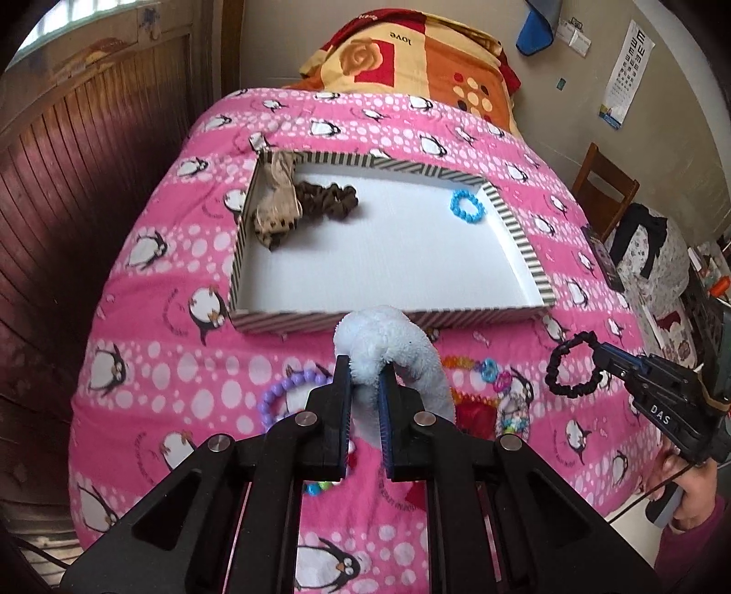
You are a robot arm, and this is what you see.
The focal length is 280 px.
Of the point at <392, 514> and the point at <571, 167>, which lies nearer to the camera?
the point at <392, 514>
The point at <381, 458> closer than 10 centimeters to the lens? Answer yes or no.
no
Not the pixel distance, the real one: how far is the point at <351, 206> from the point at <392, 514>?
29.9 centimeters
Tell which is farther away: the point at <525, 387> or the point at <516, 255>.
the point at <516, 255>
